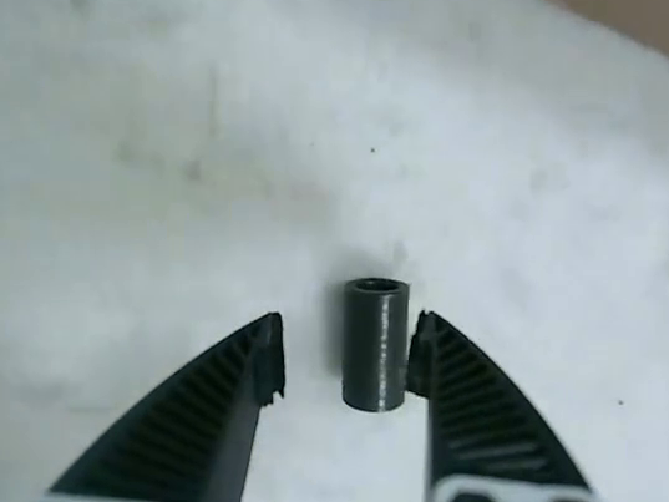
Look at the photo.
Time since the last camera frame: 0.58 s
Let me know the depth of point <481, 92>. (in inches) Answer: 6 in
Kindly provide the distance between point <162, 46> and the counter at pixel <160, 150>. (in inches) Answer: 1 in
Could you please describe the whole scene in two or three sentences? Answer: A dark, hollow cylinder stands on a whitish surface with faint smudges and a few tiny specks. Two dark, ridged gripper fingers reach in from the bottom of the view, one on each side of the cylinder. A brownish area is visible in the upper right corner.
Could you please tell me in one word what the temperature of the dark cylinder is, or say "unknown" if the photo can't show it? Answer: Unknown
Quick one: depth of the counter at pixel <160, 150>? (in inches) Answer: 6 in
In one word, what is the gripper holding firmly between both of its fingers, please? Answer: Nothing
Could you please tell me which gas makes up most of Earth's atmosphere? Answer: Nitrogen gas
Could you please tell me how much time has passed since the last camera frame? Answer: 0.58 seconds
nearer the camera? point <189, 491> or the small black sleeve at pixel <375, 346> Answer: point <189, 491>
